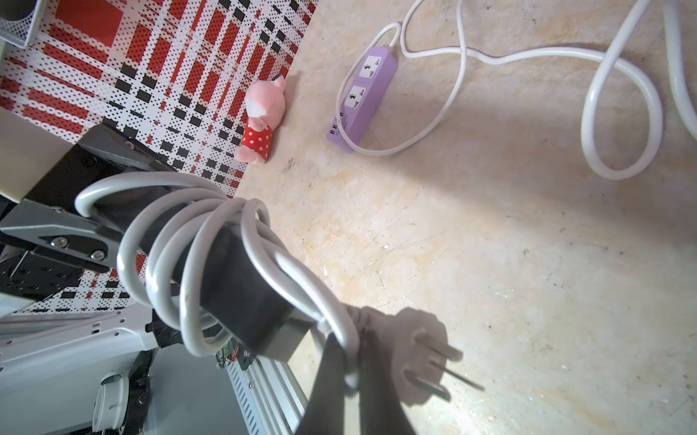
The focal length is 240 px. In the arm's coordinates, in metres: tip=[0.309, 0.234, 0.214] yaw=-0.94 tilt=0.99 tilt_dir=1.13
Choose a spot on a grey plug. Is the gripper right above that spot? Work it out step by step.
Grey plug: at (415, 339)
Spot straight below the gripper: (472, 328)
Error right in the picture: about 0.026 m (measured in the arm's xy plane; from this camera angle, the point appears left of the landing spot)
Error up in the picture: about 0.006 m (measured in the arm's xy plane; from this camera angle, the point appears below the landing spot)
Picture right, in the arm's axes = (cos(yaw), sin(yaw)) = (cos(-0.94), sin(-0.94)) = (0.590, -0.808)
Picture up, in the arm's axes = (-sin(yaw), cos(yaw)) = (0.808, 0.590)
Move = error right * picture right + error up * picture up = 0.026 * (0.590, -0.808) + 0.006 * (0.808, 0.590) = (0.020, -0.017) m
Target = tip + move = (0.309, 0.234) + (0.020, -0.017) = (0.329, 0.217) m
Length of the move = sqrt(0.020^2 + (-0.017)^2) = 0.026 m
Lined up (within 0.02 m)? 0.026 >= 0.02, so no
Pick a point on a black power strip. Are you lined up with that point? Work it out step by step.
Black power strip: at (241, 278)
Spot straight below the gripper: (472, 328)
Error right in the picture: about -0.038 m
Error up in the picture: about 0.026 m
Picture right, in the arm's axes = (cos(yaw), sin(yaw)) = (cos(-0.94), sin(-0.94)) = (0.590, -0.808)
Picture up, in the arm's axes = (-sin(yaw), cos(yaw)) = (0.808, 0.590)
Move = error right * picture right + error up * picture up = -0.038 * (0.590, -0.808) + 0.026 * (0.808, 0.590) = (-0.001, 0.046) m
Target = tip + move = (0.309, 0.234) + (-0.001, 0.046) = (0.308, 0.280) m
Length of the move = sqrt((-0.001)^2 + 0.046^2) = 0.046 m
Lined up (within 0.02 m)? 0.046 >= 0.02, so no
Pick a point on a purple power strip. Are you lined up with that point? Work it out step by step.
Purple power strip: at (361, 94)
Spot straight below the gripper: (472, 328)
Error right in the picture: about -0.108 m
Error up in the picture: about 0.322 m
Picture right, in the arm's axes = (cos(yaw), sin(yaw)) = (cos(-0.94), sin(-0.94)) = (0.590, -0.808)
Picture up, in the arm's axes = (-sin(yaw), cos(yaw)) = (0.808, 0.590)
Move = error right * picture right + error up * picture up = -0.108 * (0.590, -0.808) + 0.322 * (0.808, 0.590) = (0.196, 0.277) m
Target = tip + move = (0.309, 0.234) + (0.196, 0.277) = (0.505, 0.511) m
Length of the move = sqrt(0.196^2 + 0.277^2) = 0.339 m
Lined up (within 0.02 m)? 0.339 >= 0.02, so no
